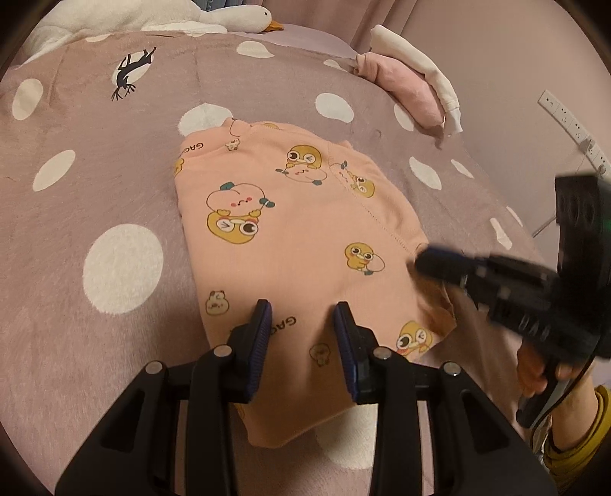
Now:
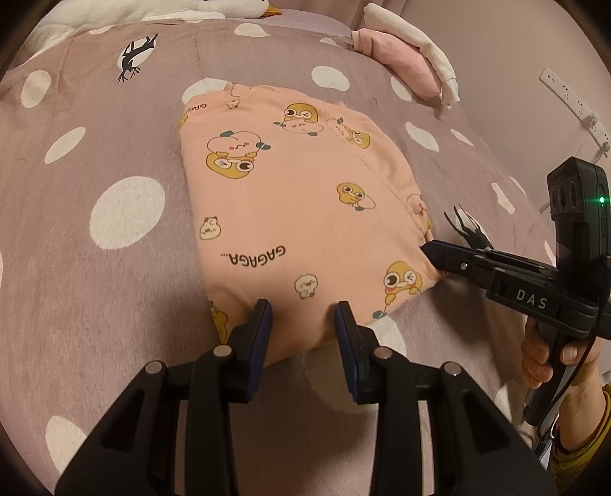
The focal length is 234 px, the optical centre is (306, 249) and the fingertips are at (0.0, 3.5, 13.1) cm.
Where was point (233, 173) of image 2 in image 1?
[237, 237]
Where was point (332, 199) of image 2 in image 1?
[341, 264]
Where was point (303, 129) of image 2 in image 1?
[307, 177]
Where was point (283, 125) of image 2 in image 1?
[285, 173]
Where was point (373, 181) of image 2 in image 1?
[380, 234]
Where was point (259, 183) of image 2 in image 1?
[265, 248]
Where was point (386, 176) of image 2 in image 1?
[394, 228]
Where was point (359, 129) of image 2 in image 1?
[363, 175]
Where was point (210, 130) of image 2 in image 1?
[209, 180]
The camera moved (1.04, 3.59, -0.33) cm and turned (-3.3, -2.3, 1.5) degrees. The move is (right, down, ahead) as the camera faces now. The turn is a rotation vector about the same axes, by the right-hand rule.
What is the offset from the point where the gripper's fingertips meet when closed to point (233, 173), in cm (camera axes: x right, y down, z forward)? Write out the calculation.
In image 1: (237, 237)
Lens distortion: too large to triangulate
Estimated depth ≈ 14.0 cm
Right of the camera ≈ -4.7 cm
Down from the camera ≈ -4.9 cm
Offset = (right, down, depth) − fingertips = (-4.7, -4.9, 14.0) − (0.0, 3.5, 13.1) = (-4.7, -8.4, 0.9) cm
Between the fingers? no
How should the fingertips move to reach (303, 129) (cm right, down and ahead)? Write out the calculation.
In image 1: (307, 177)
Lens distortion: too large to triangulate
Estimated depth ≈ 19.3 cm
Right of the camera ≈ -0.2 cm
Down from the camera ≈ -10.8 cm
Offset = (right, down, depth) − fingertips = (-0.2, -10.8, 19.3) − (0.0, 3.5, 13.1) = (-0.2, -14.3, 6.2) cm
Between the fingers? no
